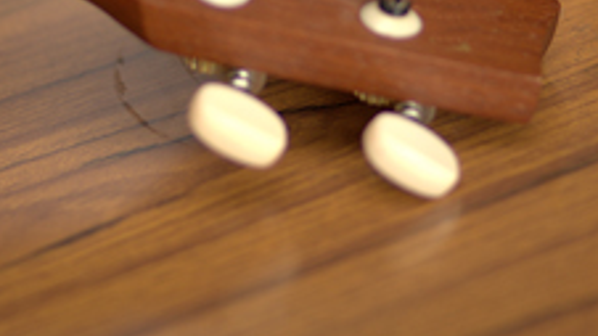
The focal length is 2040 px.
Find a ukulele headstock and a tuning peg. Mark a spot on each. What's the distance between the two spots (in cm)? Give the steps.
Ukulele headstock: pixel (316, 9), depth ≈ 45.0 cm
Tuning peg: pixel (239, 120), depth ≈ 43.5 cm
Gap in the image plane ≈ 2.8 cm
Depth gap = 45.0 - 43.5 = 1.5 cm
Distance = √(gap in the image plane² + depth gap²) = √(2.8² + 1.5²) = 3.2 cm
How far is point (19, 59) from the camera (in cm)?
49.3
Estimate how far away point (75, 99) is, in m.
0.48
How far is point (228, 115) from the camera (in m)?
0.43
